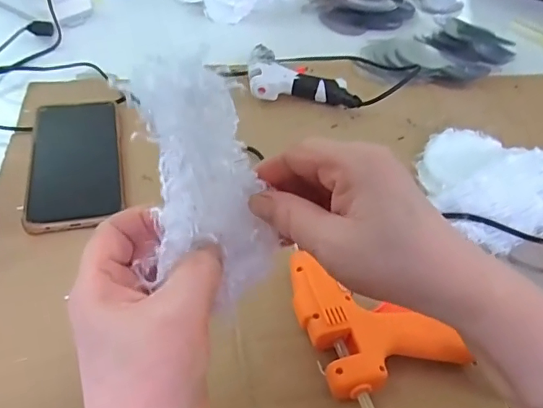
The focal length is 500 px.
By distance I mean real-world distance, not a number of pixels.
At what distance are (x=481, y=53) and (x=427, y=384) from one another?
1.677 feet

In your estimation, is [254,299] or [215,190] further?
[254,299]

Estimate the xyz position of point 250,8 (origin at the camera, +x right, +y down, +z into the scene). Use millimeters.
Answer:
(-32, -292, 747)

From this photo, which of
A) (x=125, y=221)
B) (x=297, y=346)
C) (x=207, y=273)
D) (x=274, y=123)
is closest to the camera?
(x=207, y=273)

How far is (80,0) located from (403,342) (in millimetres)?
639

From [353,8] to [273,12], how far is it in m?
0.124

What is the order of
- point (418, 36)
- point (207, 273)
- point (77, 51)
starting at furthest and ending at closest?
1. point (418, 36)
2. point (77, 51)
3. point (207, 273)

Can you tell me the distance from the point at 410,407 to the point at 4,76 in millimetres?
558

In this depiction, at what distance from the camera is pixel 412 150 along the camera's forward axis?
0.529 m

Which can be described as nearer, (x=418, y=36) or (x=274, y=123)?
(x=274, y=123)

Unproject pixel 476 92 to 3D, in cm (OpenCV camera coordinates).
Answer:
(26.8, -14.5, 64.5)

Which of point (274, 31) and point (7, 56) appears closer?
point (7, 56)

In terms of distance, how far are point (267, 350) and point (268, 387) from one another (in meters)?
0.025

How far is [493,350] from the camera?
0.757ft

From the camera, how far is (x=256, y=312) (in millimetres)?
356

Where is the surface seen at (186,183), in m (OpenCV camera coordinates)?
(-0.041, -0.010, 0.244)

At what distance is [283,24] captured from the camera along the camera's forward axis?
2.462 ft

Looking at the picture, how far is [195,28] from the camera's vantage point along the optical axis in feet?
2.381

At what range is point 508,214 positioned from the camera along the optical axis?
43.0 centimetres

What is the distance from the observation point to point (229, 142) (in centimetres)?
25.2

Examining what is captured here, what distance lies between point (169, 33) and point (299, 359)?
55.5cm

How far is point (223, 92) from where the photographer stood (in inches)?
9.52

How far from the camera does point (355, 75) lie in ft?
2.089
